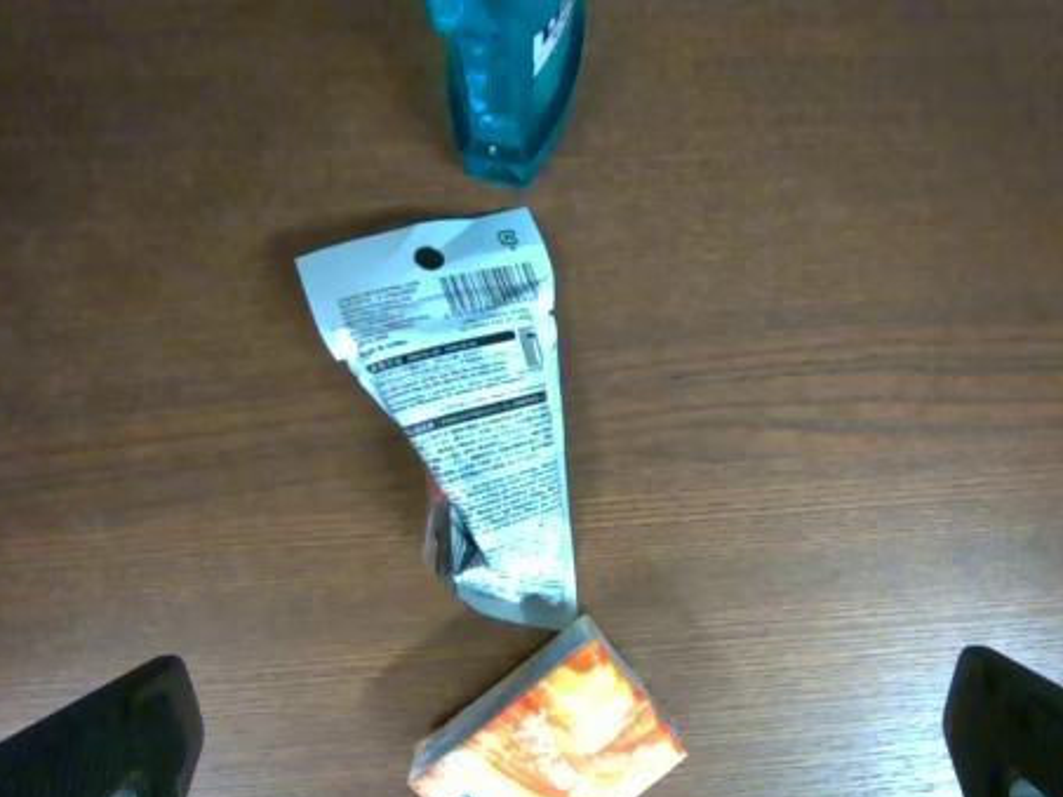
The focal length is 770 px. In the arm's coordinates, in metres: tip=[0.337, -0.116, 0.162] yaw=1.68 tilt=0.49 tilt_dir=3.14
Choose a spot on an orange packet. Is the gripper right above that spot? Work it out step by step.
Orange packet: at (563, 744)
Spot straight below the gripper: (545, 542)
Error right in the picture ≈ 0.006 m
Error up in the picture ≈ -0.061 m
Picture right, in the arm's axes = (cos(yaw), sin(yaw)) = (cos(1.68), sin(1.68)) = (-0.109, 0.994)
Picture up, in the arm's axes = (-sin(yaw), cos(yaw)) = (-0.994, -0.109)
Move = error right × picture right + error up × picture up = 0.006 × (-0.109, 0.994) + (-0.061) × (-0.994, -0.109) = (0.060, 0.013) m
New position = tip + move = (0.337, -0.116) + (0.060, 0.013) = (0.397, -0.103) m
Length of the move = √(0.060² + 0.013²) = 0.061 m
Lined up (within 0.02 m)? 0.061 ≥ 0.02, so no
